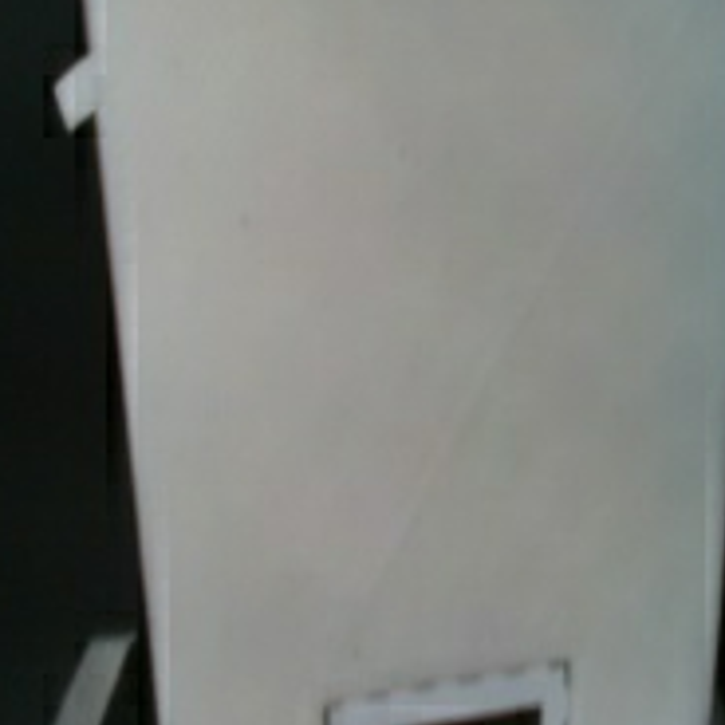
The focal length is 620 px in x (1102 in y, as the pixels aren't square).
What is the depth value of point 72,195? (Unit: centimeters) Answer in JSON. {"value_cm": 22.9}
Say the depth of point 57,41. (Unit: centimeters) Answer in JSON. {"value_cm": 21.8}
What's the as-the-crow-flies distance from point 49,616 to point 84,506? (Unit: centimeters) Answer in JSON. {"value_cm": 3.5}
Taking point 80,183 as the closer one, how much farther is point 49,616? (Unit: centimeters) Answer in JSON. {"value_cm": 3.9}
Give me the range from the camera to point 80,187. (Unit: centimeters) Answer in JSON. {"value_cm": 22.9}
Depth of point 92,289 from the viewer? (Unit: centimeters) Answer in JSON. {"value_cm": 23.7}
Quick sanity check: point 84,506 more than 10 cm out from the camera? Answer in JSON. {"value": true}
